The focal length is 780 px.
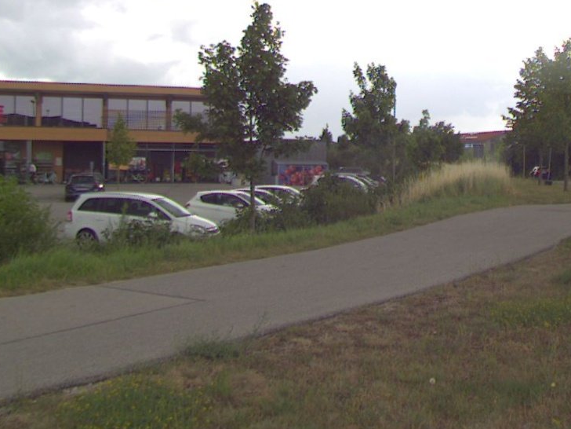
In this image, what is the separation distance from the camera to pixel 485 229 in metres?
13.9

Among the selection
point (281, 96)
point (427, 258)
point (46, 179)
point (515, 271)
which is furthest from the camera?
point (46, 179)

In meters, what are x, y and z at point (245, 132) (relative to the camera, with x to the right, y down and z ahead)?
(-0.89, -1.85, 18.31)

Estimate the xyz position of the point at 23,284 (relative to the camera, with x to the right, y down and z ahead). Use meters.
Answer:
(-2.67, 0.67, 8.50)

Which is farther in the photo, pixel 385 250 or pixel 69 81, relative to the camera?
pixel 69 81

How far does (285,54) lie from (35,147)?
51366mm

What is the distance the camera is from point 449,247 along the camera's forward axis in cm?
1115

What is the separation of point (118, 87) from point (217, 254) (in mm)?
59598

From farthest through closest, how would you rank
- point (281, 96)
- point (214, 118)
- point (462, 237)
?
point (214, 118), point (281, 96), point (462, 237)

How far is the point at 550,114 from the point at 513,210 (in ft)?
45.5

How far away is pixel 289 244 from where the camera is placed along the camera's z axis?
38.6ft

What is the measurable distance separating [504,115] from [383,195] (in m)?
15.9

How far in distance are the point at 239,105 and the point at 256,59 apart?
1222 millimetres

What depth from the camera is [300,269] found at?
9.28 m

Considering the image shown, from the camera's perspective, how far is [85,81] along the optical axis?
67369 mm

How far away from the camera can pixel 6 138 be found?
64.7m

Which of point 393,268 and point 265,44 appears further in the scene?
point 265,44

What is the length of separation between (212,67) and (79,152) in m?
54.3

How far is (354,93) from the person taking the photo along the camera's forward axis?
3460 cm

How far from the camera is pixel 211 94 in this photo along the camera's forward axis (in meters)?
18.8

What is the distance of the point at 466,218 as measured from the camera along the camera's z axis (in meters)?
16.2

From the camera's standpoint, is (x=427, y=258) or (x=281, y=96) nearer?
(x=427, y=258)

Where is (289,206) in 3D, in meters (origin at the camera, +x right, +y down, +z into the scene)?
(0.15, -0.23, 20.85)
